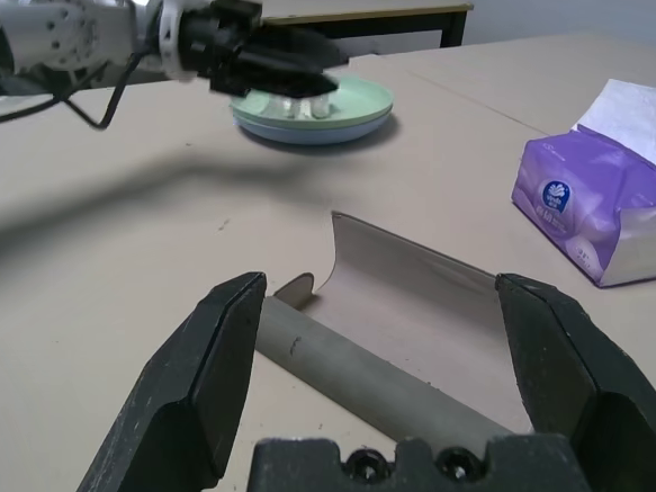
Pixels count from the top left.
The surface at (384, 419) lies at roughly 0.21 m from the camera.
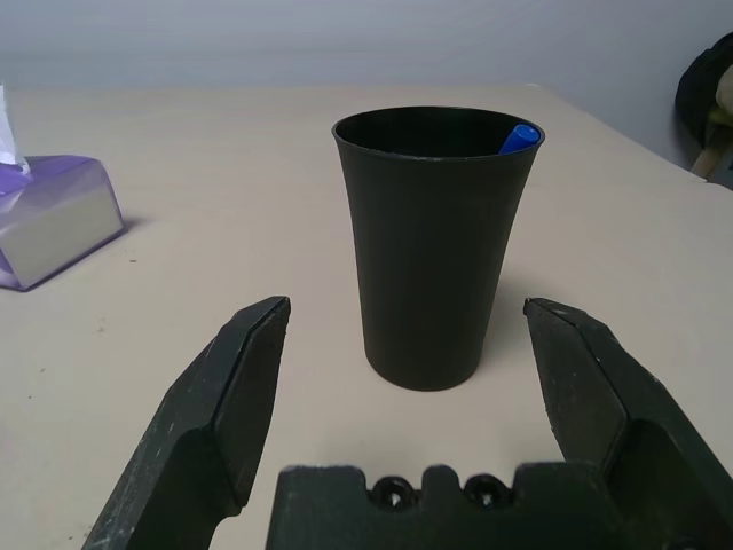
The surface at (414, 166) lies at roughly 0.16 m from the camera.
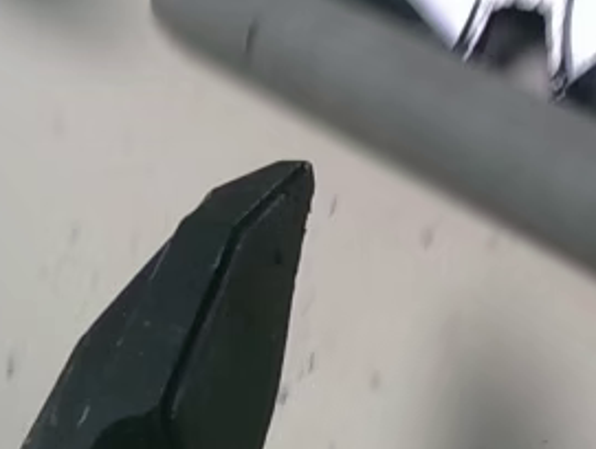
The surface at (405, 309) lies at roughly 0.18 m from the camera.
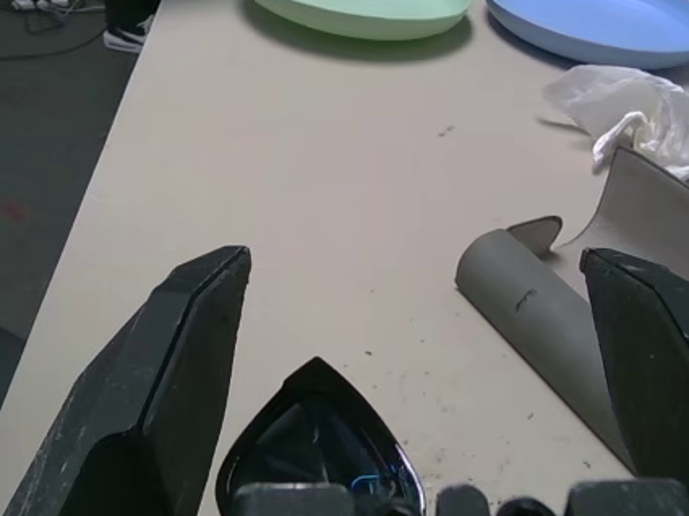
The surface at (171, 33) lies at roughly 0.42 m from the camera.
